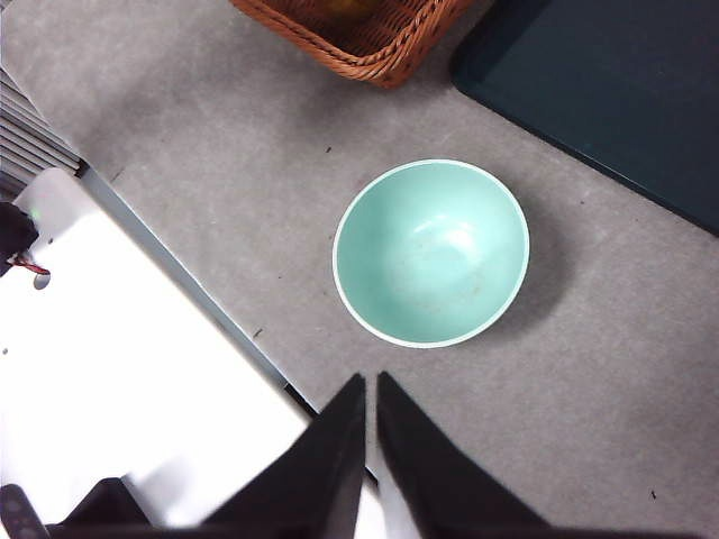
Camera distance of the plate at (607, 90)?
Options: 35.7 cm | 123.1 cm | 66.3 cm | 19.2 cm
35.7 cm
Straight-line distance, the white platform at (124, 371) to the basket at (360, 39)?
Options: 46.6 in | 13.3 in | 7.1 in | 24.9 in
13.3 in
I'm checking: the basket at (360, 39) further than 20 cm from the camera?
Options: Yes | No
Yes
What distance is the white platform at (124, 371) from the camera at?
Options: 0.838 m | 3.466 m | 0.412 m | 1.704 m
0.412 m
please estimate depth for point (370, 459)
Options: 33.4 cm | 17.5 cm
33.4 cm
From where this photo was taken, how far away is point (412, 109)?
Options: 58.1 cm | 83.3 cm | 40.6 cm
40.6 cm
